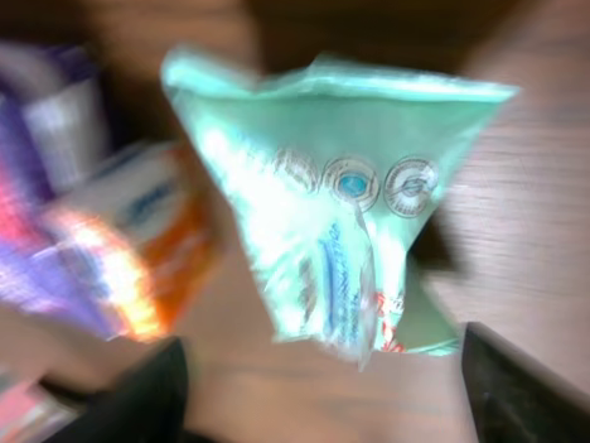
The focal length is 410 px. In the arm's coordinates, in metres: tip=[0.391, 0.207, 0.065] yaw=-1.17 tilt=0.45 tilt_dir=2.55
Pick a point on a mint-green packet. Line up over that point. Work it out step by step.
Mint-green packet: pixel (356, 131)
Spot straight below the gripper: (346, 292)
Offset right in the picture ≈ -0.004 m
Offset up in the picture ≈ 0.042 m
Picture right, in the arm's axes = (cos(yaw), sin(yaw)) = (cos(-1.17), sin(-1.17)) = (0.390, -0.921)
Picture up, in the arm's axes = (-sin(yaw), cos(yaw)) = (0.921, 0.390)
Move = offset right × picture right + offset up × picture up = -0.004 × (0.390, -0.921) + 0.042 × (0.921, 0.390) = (0.037, 0.020) m
New position = tip + move = (0.391, 0.207) + (0.037, 0.020) = (0.428, 0.227) m
Length of the move = √(0.037² + 0.020²) = 0.042 m
Lined up before the move (within 0.02 m)? 0.042 ≥ 0.02, so no
